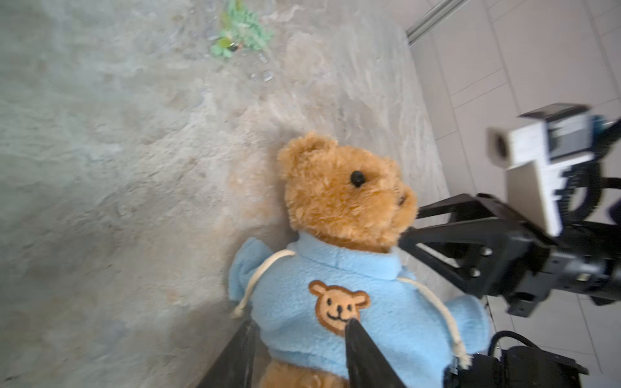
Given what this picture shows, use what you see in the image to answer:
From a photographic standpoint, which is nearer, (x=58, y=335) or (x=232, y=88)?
(x=58, y=335)

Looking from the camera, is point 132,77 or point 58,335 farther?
point 132,77

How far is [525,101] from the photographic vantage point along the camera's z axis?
0.522 m

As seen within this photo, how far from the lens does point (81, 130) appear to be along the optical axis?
14.8 centimetres

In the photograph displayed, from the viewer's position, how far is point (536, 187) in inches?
6.50

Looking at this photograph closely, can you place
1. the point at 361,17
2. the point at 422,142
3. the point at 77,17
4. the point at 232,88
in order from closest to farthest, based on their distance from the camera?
the point at 77,17, the point at 232,88, the point at 361,17, the point at 422,142

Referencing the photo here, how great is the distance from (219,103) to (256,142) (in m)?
0.049

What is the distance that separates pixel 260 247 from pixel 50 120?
163 millimetres

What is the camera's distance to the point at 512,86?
53.6 centimetres

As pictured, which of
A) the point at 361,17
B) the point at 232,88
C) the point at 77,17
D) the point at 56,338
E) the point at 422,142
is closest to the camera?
the point at 56,338

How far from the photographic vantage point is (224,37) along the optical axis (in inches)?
9.16

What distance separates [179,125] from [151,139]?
0.087 ft

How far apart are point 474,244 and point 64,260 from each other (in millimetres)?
303

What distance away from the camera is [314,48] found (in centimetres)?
33.6

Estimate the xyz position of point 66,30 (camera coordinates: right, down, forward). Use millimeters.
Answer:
(-165, -118, 154)

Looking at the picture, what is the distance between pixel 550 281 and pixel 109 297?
0.313m

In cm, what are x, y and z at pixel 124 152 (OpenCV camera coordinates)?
(-12.9, -3.8, 16.1)

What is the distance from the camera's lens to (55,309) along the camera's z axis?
125mm

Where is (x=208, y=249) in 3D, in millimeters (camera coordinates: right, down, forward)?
(-77, 34, 183)

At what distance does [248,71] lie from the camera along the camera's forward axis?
247mm

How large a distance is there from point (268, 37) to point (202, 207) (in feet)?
0.725

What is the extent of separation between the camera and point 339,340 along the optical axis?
129 mm
